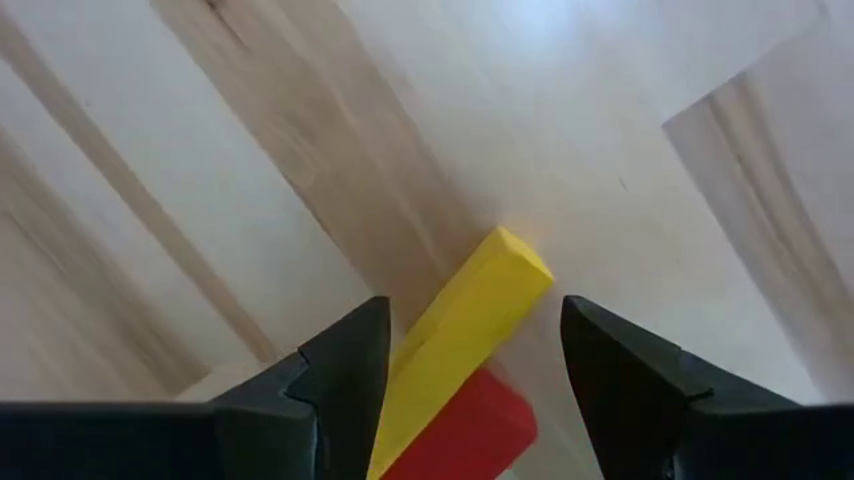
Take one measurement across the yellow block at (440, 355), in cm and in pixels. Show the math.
Physical size ≈ 1.9 cm
Opposite edges: (411, 330), (466, 377)
Size in pixels = sqrt((466 - 411)^2 + (377 - 330)^2) = 72 px
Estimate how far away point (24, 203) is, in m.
0.129
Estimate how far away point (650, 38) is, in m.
0.104
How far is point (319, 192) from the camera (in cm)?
12.1
